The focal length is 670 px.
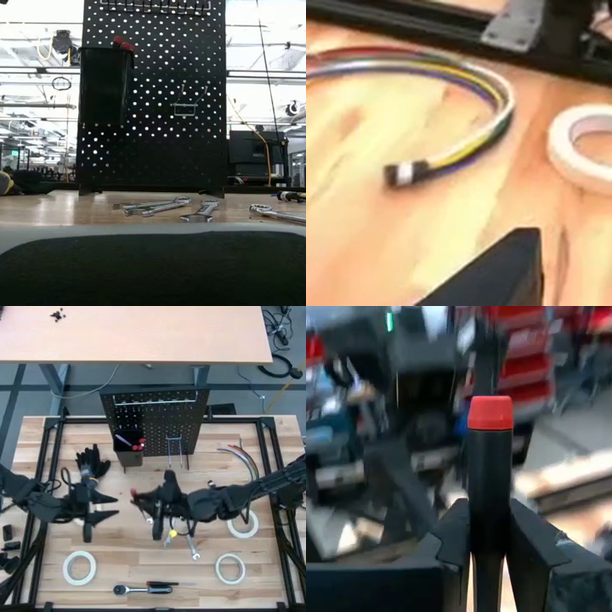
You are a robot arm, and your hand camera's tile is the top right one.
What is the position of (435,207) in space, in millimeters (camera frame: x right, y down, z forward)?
(-16, 42, 530)

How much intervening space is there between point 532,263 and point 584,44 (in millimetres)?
636

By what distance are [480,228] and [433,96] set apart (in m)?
0.19

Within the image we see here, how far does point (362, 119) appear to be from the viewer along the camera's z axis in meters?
0.62

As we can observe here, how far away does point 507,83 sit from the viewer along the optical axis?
0.66 m

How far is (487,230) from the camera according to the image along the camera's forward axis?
1.679ft

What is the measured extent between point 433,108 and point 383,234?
174 mm

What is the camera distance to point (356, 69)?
0.69 metres

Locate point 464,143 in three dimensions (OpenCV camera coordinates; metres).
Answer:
(0.007, -0.008, 0.573)

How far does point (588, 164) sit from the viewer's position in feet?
1.82

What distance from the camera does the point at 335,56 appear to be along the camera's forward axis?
0.70 meters

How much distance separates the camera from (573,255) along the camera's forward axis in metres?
0.49

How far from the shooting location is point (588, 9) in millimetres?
687

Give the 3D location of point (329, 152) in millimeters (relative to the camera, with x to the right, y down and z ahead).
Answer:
(-103, -1, 581)

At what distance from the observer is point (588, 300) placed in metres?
0.46
